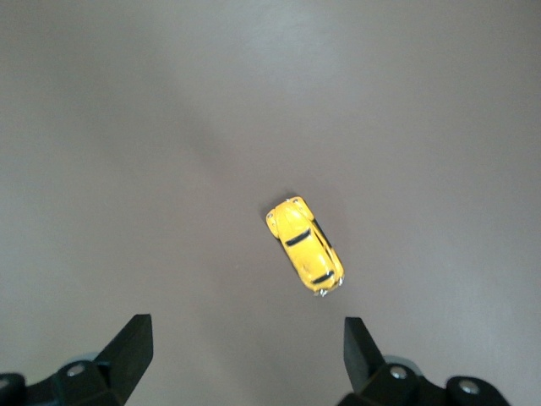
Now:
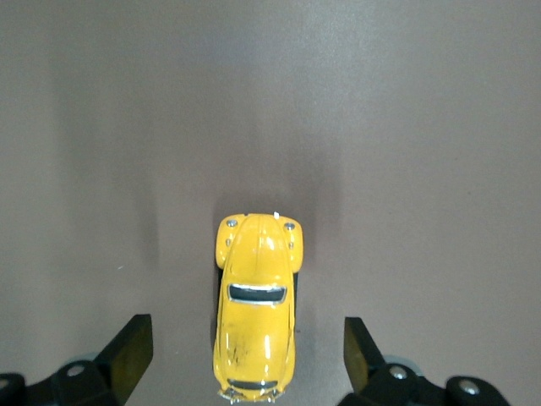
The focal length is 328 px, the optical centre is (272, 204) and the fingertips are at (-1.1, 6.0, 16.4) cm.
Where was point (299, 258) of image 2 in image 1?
[309, 212]
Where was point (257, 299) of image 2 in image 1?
[299, 240]
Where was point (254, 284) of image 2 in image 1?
[295, 234]
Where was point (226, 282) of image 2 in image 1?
[283, 241]
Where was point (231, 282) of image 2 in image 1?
[285, 240]
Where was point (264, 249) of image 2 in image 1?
[290, 218]
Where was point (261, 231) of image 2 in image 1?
[284, 210]
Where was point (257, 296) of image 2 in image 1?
[299, 239]
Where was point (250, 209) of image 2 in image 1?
[274, 204]
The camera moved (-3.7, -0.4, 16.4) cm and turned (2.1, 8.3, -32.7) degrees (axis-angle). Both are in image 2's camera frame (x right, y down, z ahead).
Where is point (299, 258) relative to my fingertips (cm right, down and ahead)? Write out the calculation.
Match in image 1: (309, 212)
Lens distortion: small
With the camera's turn undone = (309, 212) rotated by (-2.1, -8.3, 32.7) degrees = (250, 229)
Parallax in x = 250 - 299 = -49 px
Pixels from centre = 250 - 272 = -22 px
Depth = (focal length * move right - pixels from centre * move ahead) / parallax = (328 * (-3.7) - (-22) * 16.4) / (-49) = (-1213.6 - (-360.8)) / (-49) = -852.8 / (-49) = 17.4 cm
Right of the camera = (x - centre x) * depth / focal length = (299 - 272) * 17.4 / 328 = 1.4 cm
Down from the camera = (y - centre y) * depth / focal length = (258 - 204) * 17.4 / 328 = 2.9 cm
Offset = (right, down, depth) - fingertips = (1.4, 2.9, 17.4) - (-1.1, 6.0, 16.4) = (2.5, -3.1, 1.0) cm
Between the fingers? no
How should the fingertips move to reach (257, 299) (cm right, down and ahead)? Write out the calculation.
Match in image 1: (299, 240)
Lens distortion: small
With the camera's turn undone = (299, 240) rotated by (-2.1, -8.3, 32.7) degrees = (227, 247)
Parallax in y = 247 - 299 = -52 px
Pixels from centre = 247 - 204 = 43 px
Depth = (focal length * move down - pixels from centre * move ahead) / parallax = (328 * (-0.4) - 43 * 16.4) / (-52) = (-131.2 - 705.2) / (-52) = -836.4 / (-52) = 16.1 cm
Right of the camera = (x - centre x) * depth / focal length = (257 - 272) * 16.1 / 328 = -0.7 cm
Down from the camera = (y - centre y) * depth / focal length = (299 - 204) * 16.1 / 328 = 4.7 cm
Offset = (right, down, depth) - fingertips = (-0.7, 4.7, 16.1) - (-1.1, 6.0, 16.4) = (0.4, -1.3, -0.3) cm
Between the fingers? maybe
